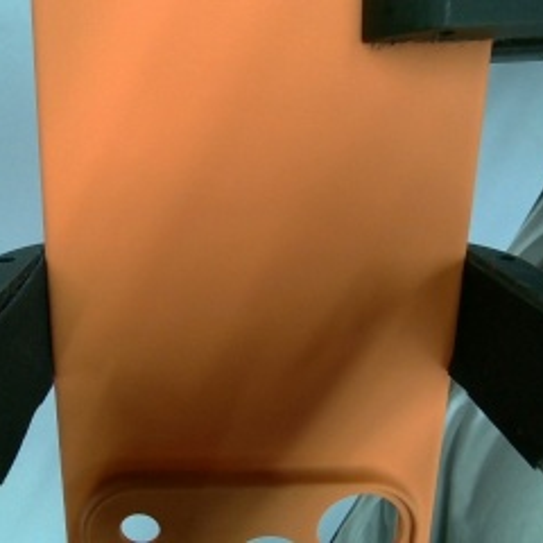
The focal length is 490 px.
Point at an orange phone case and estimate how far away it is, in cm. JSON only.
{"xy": [250, 227], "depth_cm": 7.9}
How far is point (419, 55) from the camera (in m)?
0.073
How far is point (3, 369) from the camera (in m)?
0.070
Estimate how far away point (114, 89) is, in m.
0.074
